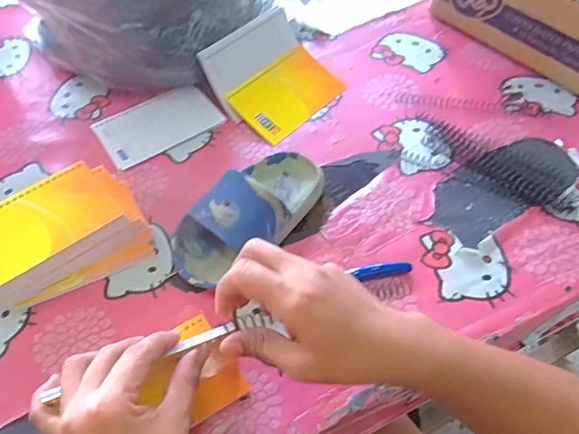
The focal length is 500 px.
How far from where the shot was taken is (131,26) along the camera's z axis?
0.513 meters

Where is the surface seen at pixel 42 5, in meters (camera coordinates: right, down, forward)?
(-0.258, -0.217, 0.518)

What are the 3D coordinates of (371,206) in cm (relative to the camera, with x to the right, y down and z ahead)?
(7.9, -0.8, 50.6)

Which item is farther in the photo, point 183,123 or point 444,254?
point 183,123

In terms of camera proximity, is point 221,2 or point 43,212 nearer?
point 43,212

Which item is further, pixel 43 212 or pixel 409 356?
pixel 43 212

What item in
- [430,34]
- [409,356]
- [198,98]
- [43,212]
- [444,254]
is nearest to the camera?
[409,356]

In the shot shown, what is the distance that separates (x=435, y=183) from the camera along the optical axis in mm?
530

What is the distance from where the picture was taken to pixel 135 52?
0.530 metres

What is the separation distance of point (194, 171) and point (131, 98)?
14.2cm

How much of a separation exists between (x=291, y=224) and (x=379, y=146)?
159mm

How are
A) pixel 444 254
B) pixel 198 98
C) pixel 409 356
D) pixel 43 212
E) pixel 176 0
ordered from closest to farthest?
1. pixel 409 356
2. pixel 43 212
3. pixel 444 254
4. pixel 176 0
5. pixel 198 98

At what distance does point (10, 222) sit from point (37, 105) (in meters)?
0.236

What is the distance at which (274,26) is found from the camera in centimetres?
61.1

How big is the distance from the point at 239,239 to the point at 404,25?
17.03 inches

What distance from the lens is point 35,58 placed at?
0.637 meters

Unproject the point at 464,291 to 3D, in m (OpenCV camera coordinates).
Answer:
(0.153, 0.067, 0.451)

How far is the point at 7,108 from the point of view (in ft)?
1.890

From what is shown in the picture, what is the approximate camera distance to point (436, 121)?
0.585 metres

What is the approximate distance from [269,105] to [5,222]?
0.996 feet

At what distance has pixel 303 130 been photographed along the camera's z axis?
57.3cm

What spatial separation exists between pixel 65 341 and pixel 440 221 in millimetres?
362

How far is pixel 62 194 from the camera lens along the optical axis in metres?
0.427
